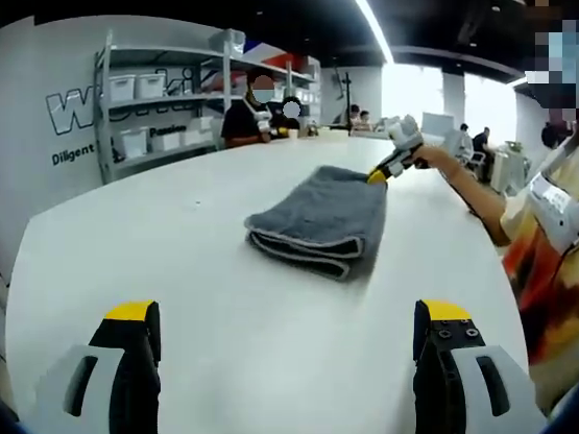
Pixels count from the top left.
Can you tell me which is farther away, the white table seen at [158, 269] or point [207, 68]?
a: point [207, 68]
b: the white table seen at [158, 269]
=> a
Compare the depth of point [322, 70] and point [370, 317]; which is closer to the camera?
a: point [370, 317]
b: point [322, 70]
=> a
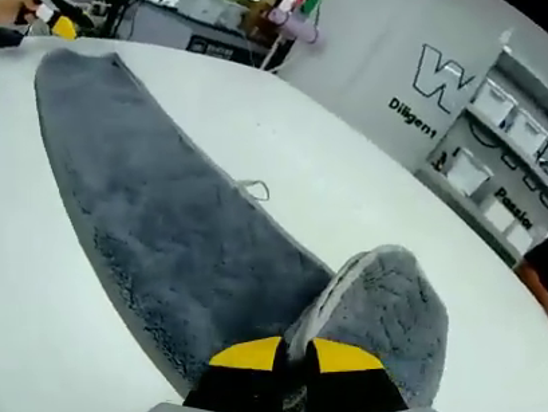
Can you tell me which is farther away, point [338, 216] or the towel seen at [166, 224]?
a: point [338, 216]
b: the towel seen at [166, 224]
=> a
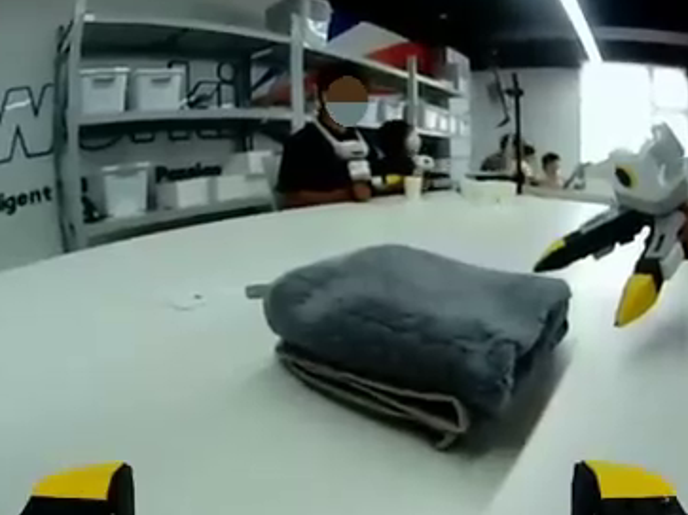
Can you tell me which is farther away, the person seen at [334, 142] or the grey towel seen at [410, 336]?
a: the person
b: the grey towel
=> a
